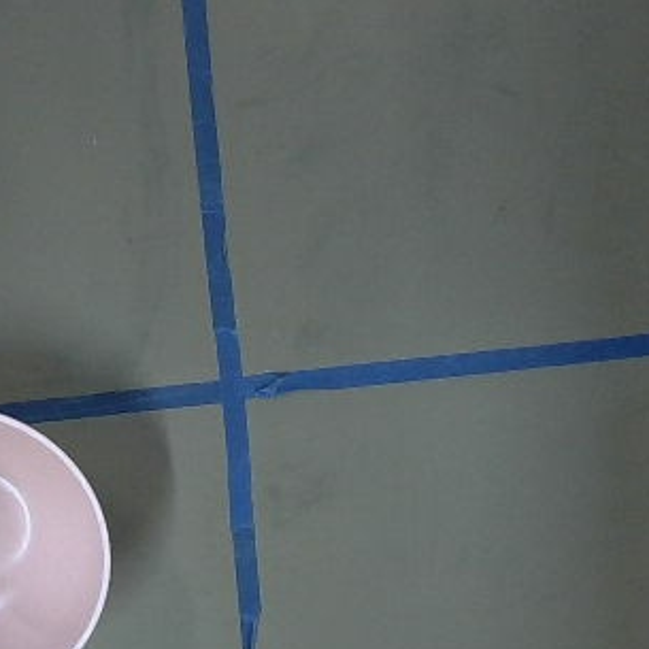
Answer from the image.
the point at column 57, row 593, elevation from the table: 1.0in.
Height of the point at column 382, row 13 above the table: 0.0in.
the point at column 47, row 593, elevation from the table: 0.8in.
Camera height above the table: 16.8in.
